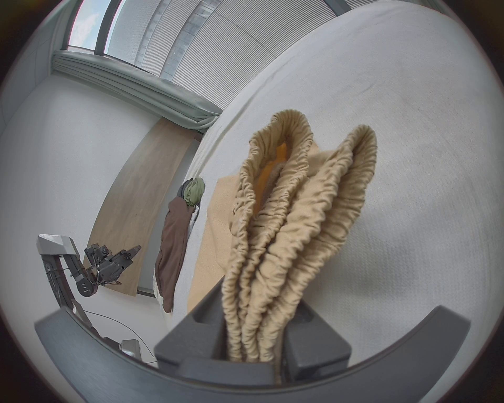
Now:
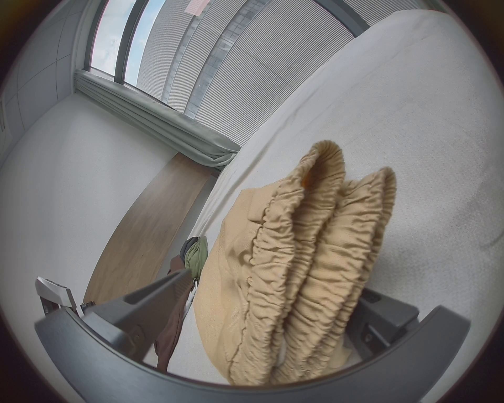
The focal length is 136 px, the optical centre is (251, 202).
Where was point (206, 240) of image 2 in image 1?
[201, 177]
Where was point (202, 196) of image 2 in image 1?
[188, 156]
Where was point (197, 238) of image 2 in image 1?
[192, 179]
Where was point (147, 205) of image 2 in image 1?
[136, 168]
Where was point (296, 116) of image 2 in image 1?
[273, 76]
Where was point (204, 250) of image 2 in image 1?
[201, 182]
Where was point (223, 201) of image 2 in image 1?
[214, 146]
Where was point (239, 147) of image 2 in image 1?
[221, 110]
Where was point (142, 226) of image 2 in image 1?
[133, 187]
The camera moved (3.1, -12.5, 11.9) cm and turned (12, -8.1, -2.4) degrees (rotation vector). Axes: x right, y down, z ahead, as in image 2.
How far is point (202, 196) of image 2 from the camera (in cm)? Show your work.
Match in image 1: (188, 156)
Lens distortion: too large to triangulate
Estimated depth ≈ 112.4 cm
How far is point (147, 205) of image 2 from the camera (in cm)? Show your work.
Match in image 1: (136, 168)
Lens distortion: too large to triangulate
Estimated depth ≈ 84.3 cm
